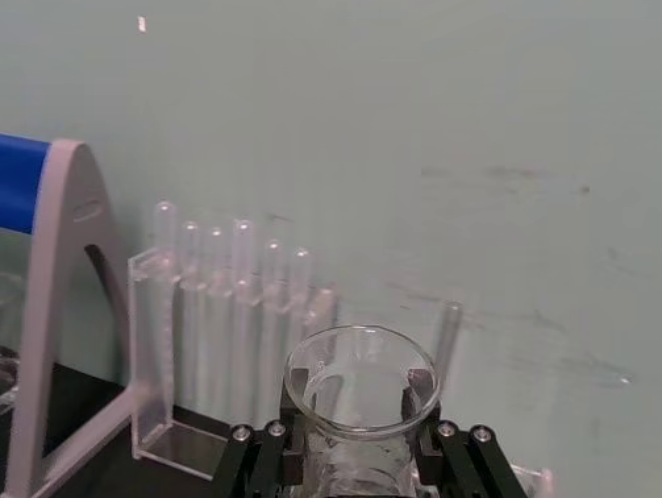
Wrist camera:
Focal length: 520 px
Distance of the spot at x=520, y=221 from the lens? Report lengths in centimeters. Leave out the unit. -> 35.8
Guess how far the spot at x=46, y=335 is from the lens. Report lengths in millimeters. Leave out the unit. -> 376
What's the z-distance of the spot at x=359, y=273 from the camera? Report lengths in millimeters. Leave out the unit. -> 415
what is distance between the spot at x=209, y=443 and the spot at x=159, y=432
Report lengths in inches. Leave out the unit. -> 1.9
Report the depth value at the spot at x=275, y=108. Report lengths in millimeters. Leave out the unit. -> 396
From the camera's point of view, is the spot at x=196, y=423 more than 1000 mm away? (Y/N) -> N.
